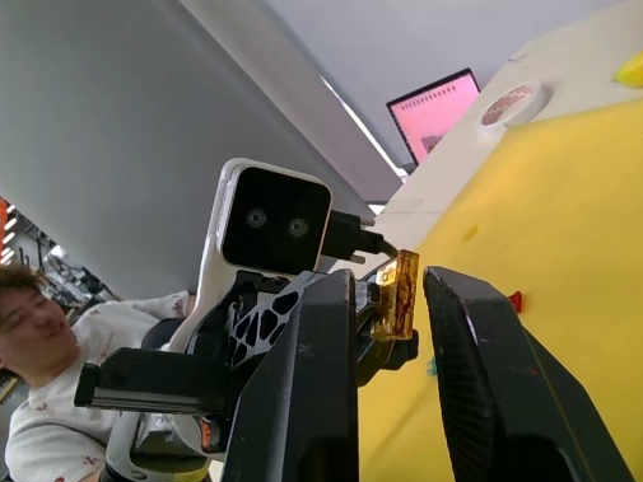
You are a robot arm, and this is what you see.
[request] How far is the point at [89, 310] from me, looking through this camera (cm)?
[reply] 111.9 cm
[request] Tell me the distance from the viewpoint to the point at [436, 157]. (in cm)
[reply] 74.5 cm
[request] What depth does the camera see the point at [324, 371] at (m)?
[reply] 0.066 m
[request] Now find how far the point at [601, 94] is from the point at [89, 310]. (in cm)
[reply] 104.9 cm
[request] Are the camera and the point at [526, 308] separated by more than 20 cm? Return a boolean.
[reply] true
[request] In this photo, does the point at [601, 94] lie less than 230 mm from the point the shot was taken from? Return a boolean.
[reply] false
